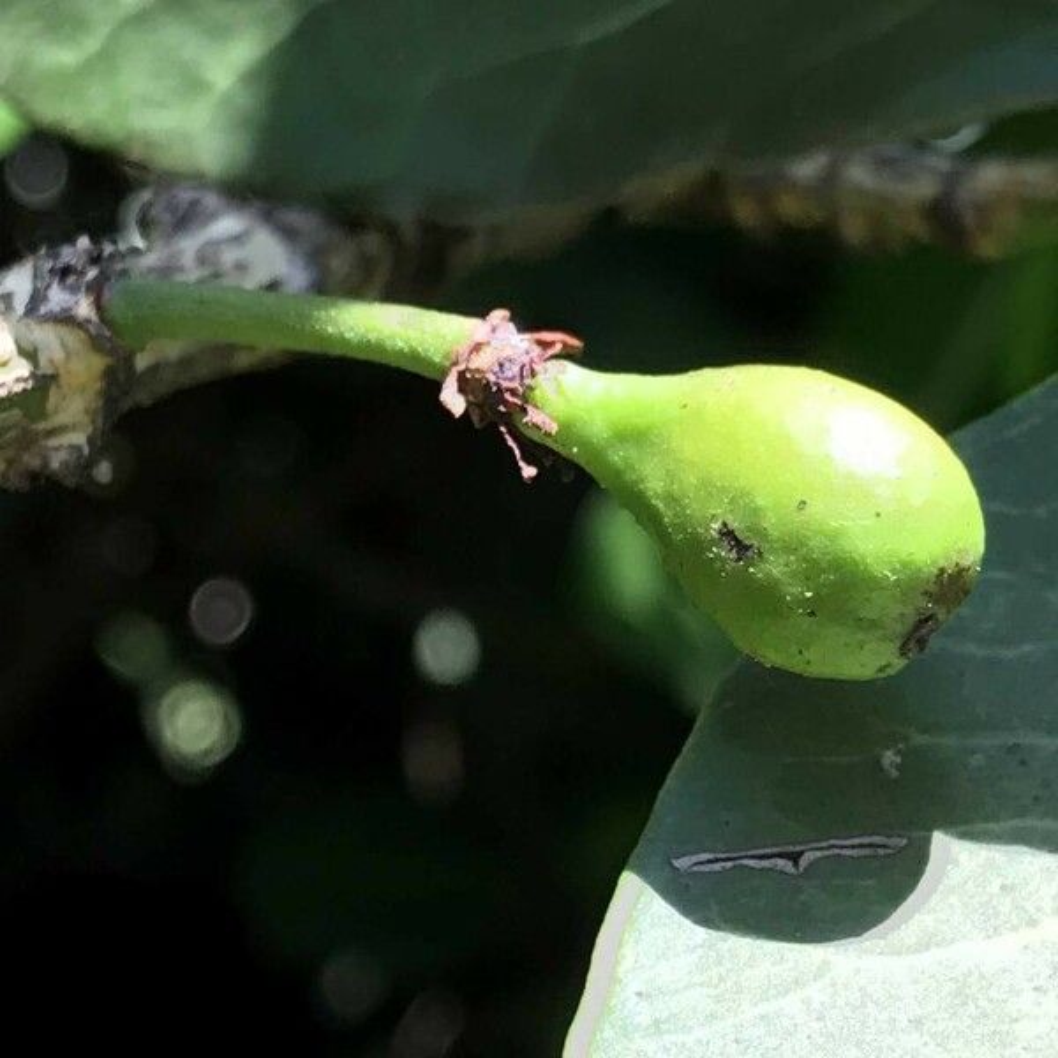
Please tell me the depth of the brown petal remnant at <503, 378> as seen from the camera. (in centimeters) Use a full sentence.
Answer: The estimated depth of the brown petal remnant at <503, 378> from the camera is 11.8cm.
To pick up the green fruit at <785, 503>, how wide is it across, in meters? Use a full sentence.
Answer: The green fruit at <785, 503> is approximately 0.011m in width.
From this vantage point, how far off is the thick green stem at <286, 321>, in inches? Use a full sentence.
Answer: Seen from the camera, the thick green stem at <286, 321> lies at a depth of 4.6in.
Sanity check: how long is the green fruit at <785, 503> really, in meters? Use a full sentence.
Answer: Measured end to end, the green fruit at <785, 503> is approximately 0.019m.
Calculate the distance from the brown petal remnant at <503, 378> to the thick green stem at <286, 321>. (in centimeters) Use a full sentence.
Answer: The actual distance between the brown petal remnant at <503, 378> and the thick green stem at <286, 321> is close to 1.0cm.
